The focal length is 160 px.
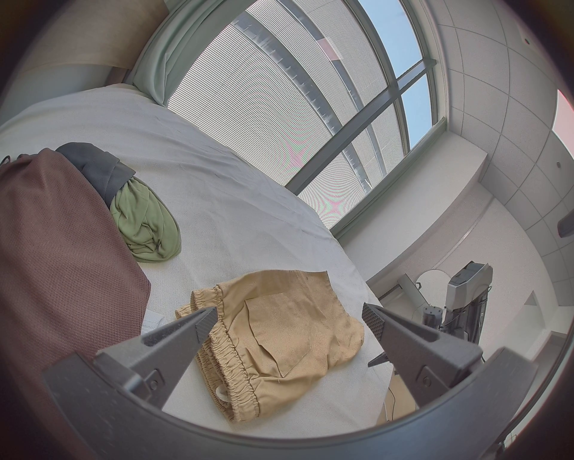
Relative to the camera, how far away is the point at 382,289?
208.1 centimetres

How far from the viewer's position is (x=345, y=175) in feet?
5.46

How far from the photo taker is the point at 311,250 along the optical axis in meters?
0.69

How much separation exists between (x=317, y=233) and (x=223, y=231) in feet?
2.47

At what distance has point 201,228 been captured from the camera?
29.2 cm

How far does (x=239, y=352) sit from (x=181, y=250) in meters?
0.18

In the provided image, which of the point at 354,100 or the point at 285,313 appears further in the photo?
the point at 354,100

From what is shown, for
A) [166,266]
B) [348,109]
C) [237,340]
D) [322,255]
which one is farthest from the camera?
[348,109]

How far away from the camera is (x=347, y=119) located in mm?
1287

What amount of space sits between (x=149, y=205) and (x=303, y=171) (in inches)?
58.55

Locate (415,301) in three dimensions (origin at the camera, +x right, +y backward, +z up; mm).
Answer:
(1798, -1665, -984)

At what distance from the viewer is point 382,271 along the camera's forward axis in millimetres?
1828

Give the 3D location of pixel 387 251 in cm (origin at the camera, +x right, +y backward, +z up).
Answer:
(131.0, -181.1, -26.9)

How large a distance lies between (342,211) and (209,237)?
2.04 metres

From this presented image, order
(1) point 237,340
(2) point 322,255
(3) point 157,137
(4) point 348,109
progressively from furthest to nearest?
(4) point 348,109 > (2) point 322,255 > (3) point 157,137 > (1) point 237,340

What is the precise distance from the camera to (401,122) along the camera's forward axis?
142.6 cm

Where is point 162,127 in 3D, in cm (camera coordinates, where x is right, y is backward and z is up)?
(-47.2, -41.8, 38.9)

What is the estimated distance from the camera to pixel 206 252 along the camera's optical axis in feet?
0.87

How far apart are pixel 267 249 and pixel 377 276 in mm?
2011

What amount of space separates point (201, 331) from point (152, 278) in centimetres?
16.3

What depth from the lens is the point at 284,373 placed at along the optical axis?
0.16 metres

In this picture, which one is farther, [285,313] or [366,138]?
[366,138]

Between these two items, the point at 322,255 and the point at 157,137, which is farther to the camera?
the point at 322,255
